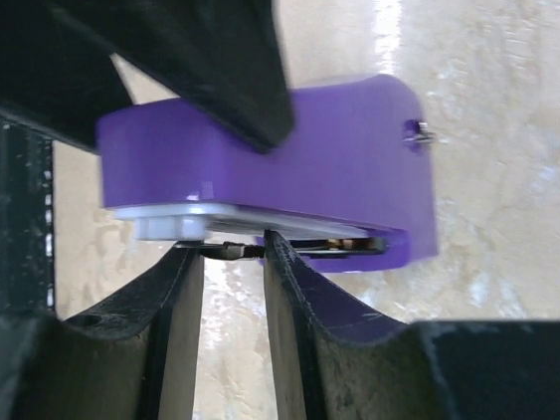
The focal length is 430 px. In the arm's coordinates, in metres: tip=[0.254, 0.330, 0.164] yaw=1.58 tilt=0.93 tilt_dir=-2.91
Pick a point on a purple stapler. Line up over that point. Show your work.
Purple stapler: pixel (338, 190)
Spot straight below the gripper: (296, 243)
Error right in the image ~ 0.036 m
Error up in the image ~ 0.024 m
Image right, in the arm's axes = (cos(yaw), sin(yaw)) = (cos(1.58), sin(1.58)) = (-0.009, 1.000)
Image up, in the arm's axes = (-sin(yaw), cos(yaw)) = (-1.000, -0.009)
Move = error right * image right + error up * image up = 0.036 * (-0.009, 1.000) + 0.024 * (-1.000, -0.009) = (-0.024, 0.036) m
New position = tip + move = (0.254, 0.330) + (-0.024, 0.036) = (0.230, 0.366) m
Length of the move = sqrt((-0.024)**2 + 0.036**2) = 0.043 m
Lined up to begin with (within 0.02 m)? 0.043 >= 0.02, so no
